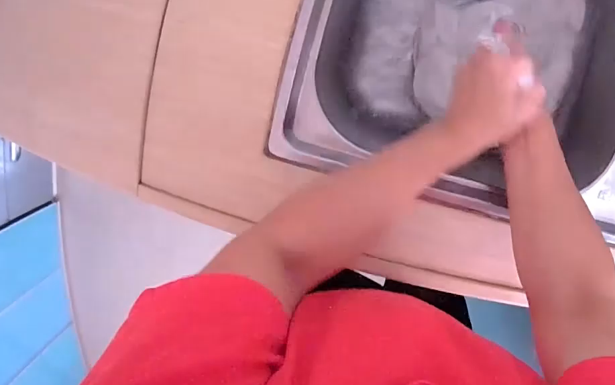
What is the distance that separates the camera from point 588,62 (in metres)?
0.44

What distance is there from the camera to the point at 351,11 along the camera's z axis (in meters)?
0.50

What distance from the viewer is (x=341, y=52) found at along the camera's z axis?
0.51m

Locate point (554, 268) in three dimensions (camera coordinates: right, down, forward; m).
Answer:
(0.199, 0.068, 0.291)

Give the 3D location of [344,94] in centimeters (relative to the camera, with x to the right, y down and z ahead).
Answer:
(4.6, -12.5, 52.1)

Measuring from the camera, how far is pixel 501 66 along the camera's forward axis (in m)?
0.32

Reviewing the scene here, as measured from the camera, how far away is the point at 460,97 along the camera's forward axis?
351 mm

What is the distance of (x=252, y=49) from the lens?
40.6cm

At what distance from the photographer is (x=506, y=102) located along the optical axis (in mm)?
324

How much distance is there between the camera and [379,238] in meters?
0.38

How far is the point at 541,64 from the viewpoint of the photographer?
48.0cm
